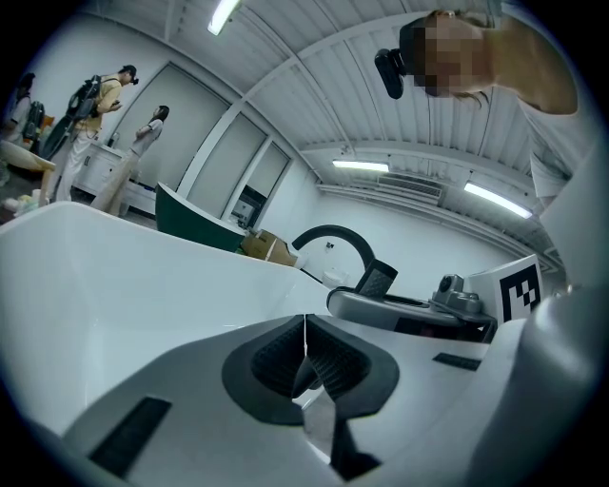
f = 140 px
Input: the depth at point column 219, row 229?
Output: 148.1 centimeters.
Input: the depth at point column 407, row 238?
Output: 272.5 centimeters.
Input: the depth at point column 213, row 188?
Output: 243.4 centimeters.
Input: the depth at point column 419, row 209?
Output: 241.3 centimeters.
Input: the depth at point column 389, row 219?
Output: 305.4 centimeters.
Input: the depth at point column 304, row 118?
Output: 220.5 centimeters.
